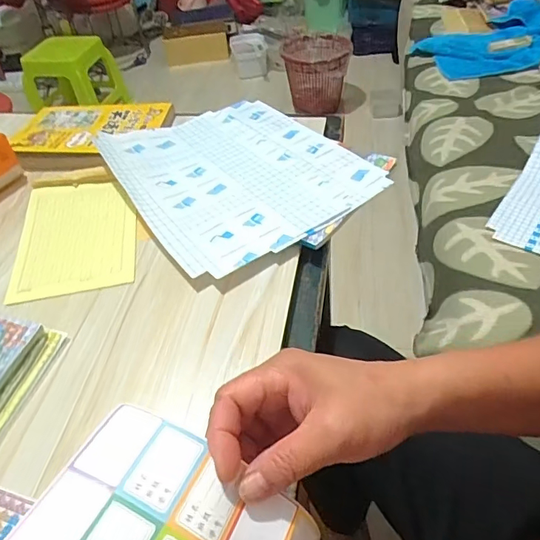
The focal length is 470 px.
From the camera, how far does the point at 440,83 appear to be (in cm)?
106.3

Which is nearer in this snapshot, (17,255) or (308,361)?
(308,361)

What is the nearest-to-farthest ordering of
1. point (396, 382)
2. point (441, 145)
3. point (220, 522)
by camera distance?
point (220, 522) → point (396, 382) → point (441, 145)

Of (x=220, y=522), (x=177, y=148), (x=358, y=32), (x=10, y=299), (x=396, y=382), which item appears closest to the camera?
(x=220, y=522)

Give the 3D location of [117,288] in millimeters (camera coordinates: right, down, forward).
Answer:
(-155, 19, 474)

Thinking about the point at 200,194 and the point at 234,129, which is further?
the point at 234,129

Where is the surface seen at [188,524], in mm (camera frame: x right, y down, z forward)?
(-39, 122, 224)

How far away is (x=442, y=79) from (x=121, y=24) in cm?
210.1

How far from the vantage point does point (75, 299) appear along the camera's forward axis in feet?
1.530

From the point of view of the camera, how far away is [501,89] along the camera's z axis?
996mm

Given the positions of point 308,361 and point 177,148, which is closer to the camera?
point 308,361

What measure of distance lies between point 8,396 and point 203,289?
0.616 ft

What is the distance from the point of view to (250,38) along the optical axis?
2297 mm

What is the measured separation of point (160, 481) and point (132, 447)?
23 millimetres

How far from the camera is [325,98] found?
1812 millimetres

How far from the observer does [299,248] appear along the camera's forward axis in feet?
1.598

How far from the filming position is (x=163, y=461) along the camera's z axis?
240 millimetres

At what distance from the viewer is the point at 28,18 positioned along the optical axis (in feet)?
6.927

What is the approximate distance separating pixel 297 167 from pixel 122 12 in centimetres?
245.6

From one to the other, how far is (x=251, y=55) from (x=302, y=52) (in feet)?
1.154

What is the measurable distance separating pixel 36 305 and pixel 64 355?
0.236 feet

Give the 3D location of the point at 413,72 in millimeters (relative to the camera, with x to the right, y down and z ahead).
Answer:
(358, -492, 1161)

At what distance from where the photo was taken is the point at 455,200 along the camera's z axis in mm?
775
